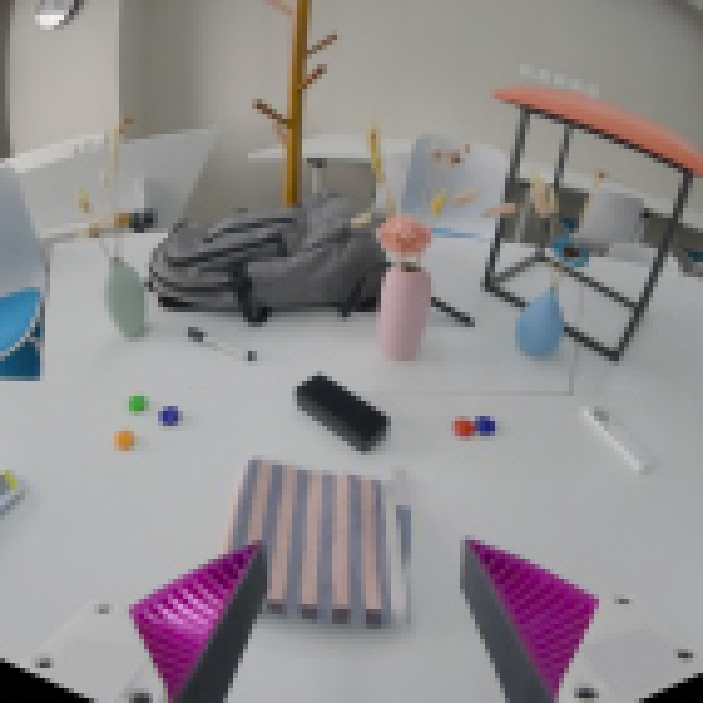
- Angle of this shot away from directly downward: 53°
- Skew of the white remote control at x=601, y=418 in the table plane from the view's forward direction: 29°
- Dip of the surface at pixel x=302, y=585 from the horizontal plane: 8°
